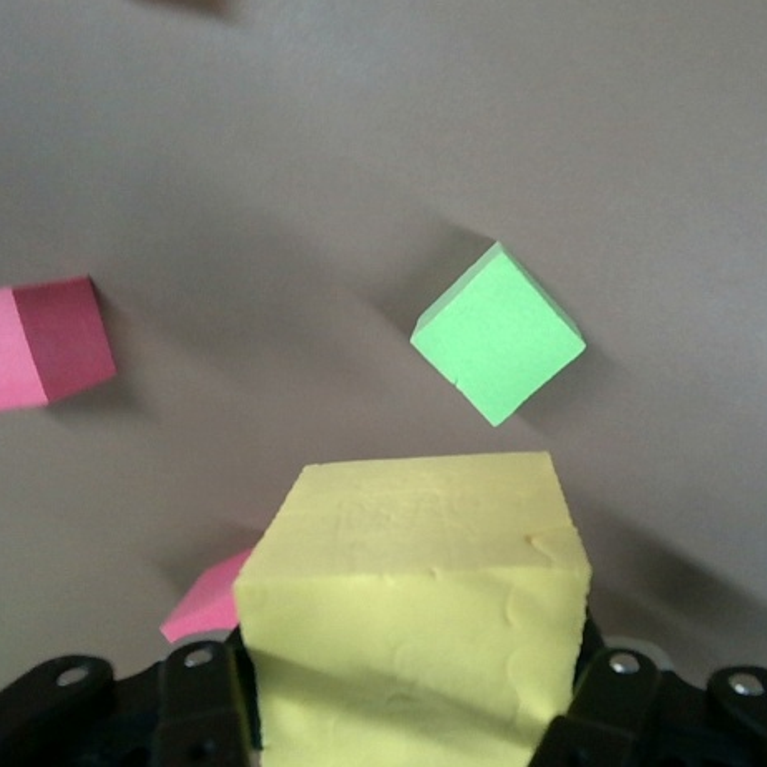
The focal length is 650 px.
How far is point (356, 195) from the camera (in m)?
0.345
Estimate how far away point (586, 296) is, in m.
0.351
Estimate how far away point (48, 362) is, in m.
0.326
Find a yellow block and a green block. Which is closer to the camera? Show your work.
Yellow block: at (409, 593), depth ≈ 11.2 cm
Green block: at (493, 334), depth ≈ 29.9 cm
Depths: 11.2 < 29.9
Answer: yellow block
